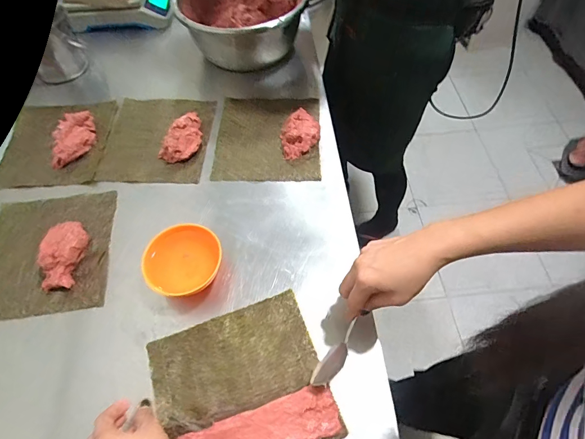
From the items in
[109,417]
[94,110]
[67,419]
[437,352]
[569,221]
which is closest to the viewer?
[569,221]

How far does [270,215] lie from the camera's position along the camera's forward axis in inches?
22.88

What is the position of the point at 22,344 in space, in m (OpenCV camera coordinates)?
(-0.358, 0.166, 0.482)

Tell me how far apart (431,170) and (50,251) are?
5.367ft

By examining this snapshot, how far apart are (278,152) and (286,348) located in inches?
13.06

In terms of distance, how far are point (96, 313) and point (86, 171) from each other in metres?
0.261

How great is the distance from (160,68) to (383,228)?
948mm

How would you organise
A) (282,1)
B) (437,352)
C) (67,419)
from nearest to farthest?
(67,419) → (282,1) → (437,352)

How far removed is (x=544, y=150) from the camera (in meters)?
1.691

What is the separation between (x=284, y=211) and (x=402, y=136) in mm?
691

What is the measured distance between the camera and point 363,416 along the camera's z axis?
1.376ft

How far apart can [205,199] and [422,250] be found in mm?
355

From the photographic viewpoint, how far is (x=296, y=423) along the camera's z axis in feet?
1.353

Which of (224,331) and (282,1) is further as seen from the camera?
(282,1)

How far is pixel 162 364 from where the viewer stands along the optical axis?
46.2cm

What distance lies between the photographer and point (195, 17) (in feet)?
2.595

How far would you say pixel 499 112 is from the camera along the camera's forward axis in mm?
1639

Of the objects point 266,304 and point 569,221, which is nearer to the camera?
point 569,221

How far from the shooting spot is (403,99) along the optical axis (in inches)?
39.51

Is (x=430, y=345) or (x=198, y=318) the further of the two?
(x=430, y=345)

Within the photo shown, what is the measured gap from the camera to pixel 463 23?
75.5 cm

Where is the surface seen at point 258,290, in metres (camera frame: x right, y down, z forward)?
(-0.048, 0.100, 0.511)

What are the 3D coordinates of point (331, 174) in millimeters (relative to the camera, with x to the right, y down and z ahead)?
(65, -76, 608)
